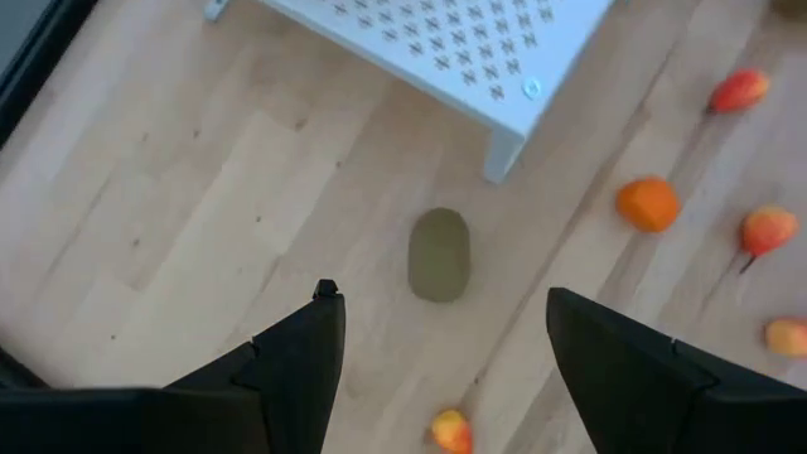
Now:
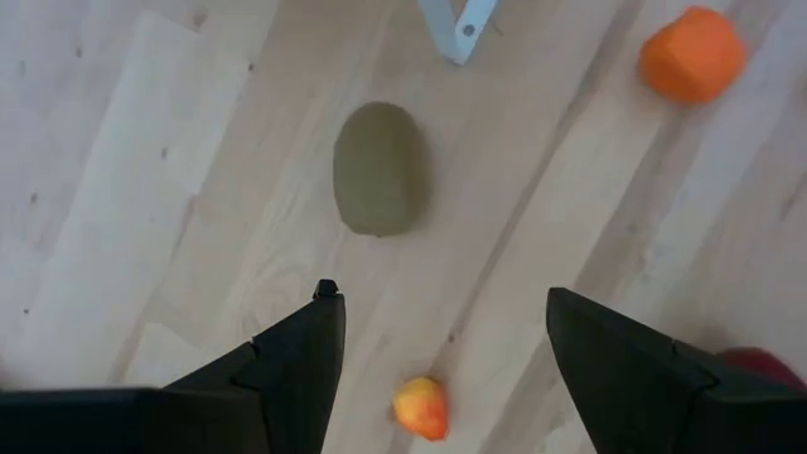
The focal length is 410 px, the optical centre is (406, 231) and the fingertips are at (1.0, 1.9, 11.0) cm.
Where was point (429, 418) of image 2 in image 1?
[461, 440]
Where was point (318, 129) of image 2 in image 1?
[389, 218]
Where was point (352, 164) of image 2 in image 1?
[420, 250]
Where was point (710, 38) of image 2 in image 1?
[661, 195]
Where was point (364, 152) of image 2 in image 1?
[432, 240]
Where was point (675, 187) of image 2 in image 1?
[636, 283]
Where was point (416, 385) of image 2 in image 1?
[450, 415]
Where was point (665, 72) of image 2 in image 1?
[632, 211]
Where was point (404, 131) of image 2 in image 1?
[459, 229]
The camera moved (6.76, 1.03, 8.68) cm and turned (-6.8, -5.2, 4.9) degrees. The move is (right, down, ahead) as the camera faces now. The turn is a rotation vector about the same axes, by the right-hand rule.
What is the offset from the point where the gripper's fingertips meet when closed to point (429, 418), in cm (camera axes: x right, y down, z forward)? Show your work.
Match in image 1: (461, 440)
Lens distortion: small
Corrected for the turn = (461, 440) rotated by (6.8, 5.2, -4.9) degrees = (511, 378)
Parallax in x = 511 - 429 = 82 px
Pixels from centre = 511 - 406 = 105 px
Depth = (focal length * move right - pixels from centre * move ahead) / parallax = (410 * 6.76 - 105 * 8.68) / 82 = (2771.6 - 911.4) / 82 = 1860.2 / 82 = 22.7 cm
Right of the camera = (x - centre x) * depth / focal length = (429 - 406) * 22.7 / 410 = 1.3 cm
Down from the camera = (y - centre y) * depth / focal length = (418 - 231) * 22.7 / 410 = 10.4 cm
Offset = (right, down, depth) - fingertips = (1.3, 10.4, 22.7) - (1.0, 1.9, 11.0) = (0.3, 8.5, 11.7) cm
Between the fingers? no
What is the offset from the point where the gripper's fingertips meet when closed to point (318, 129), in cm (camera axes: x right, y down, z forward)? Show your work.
Match in image 1: (389, 218)
Lens distortion: small
Corrected for the turn = (389, 218) rotated by (6.8, 5.2, -4.9) degrees = (423, 169)
Parallax in x = 423 - 318 = 105 px
Pixels from centre = 423 - 406 = 17 px
Depth = (focal length * move right - pixels from centre * move ahead) / parallax = (410 * 6.76 - 17 * 8.68) / 105 = (2771.6 - 147.56) / 105 = 2624.04 / 105 = 25.0 cm
Right of the camera = (x - centre x) * depth / focal length = (318 - 406) * 25.0 / 410 = -5.4 cm
Down from the camera = (y - centre y) * depth / focal length = (129 - 231) * 25.0 / 410 = -6.2 cm
Offset = (right, down, depth) - fingertips = (-5.4, -6.2, 25.0) - (1.0, 1.9, 11.0) = (-6.4, -8.1, 14.0) cm
Between the fingers? no
